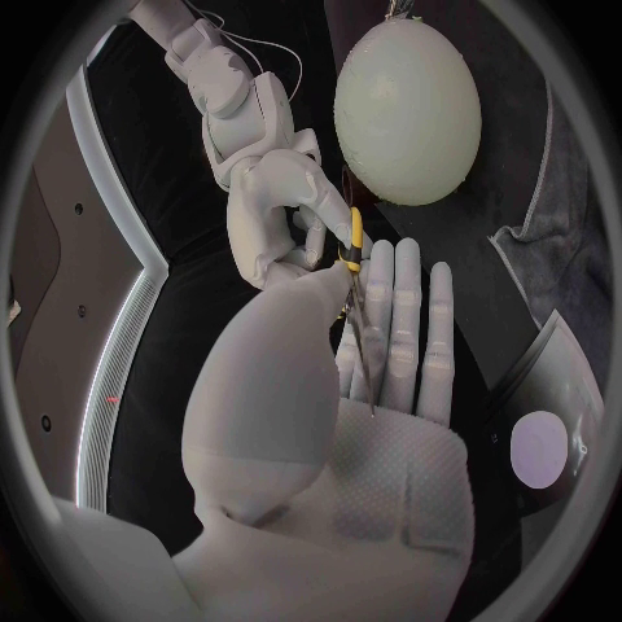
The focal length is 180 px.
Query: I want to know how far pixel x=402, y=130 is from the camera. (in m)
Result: 0.106 m
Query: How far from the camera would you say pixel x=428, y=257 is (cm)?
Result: 29.0 cm
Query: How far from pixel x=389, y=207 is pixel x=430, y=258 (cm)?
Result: 17.8 cm
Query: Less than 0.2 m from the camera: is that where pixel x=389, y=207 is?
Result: no
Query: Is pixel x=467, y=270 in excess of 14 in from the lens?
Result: no
